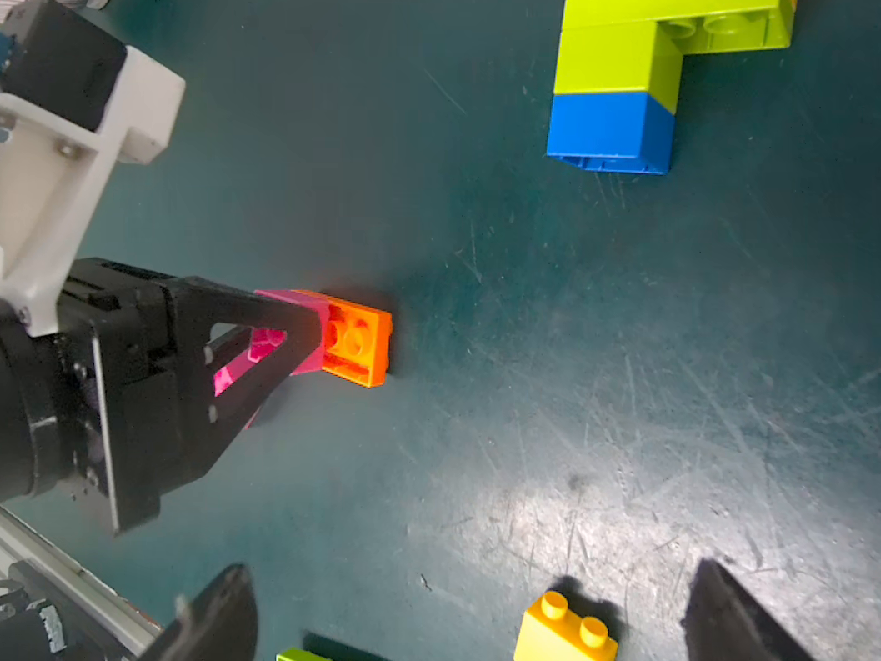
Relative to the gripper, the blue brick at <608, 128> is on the right.
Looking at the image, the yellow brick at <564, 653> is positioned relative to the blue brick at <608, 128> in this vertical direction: down.
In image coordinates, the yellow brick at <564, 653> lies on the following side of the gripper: right.
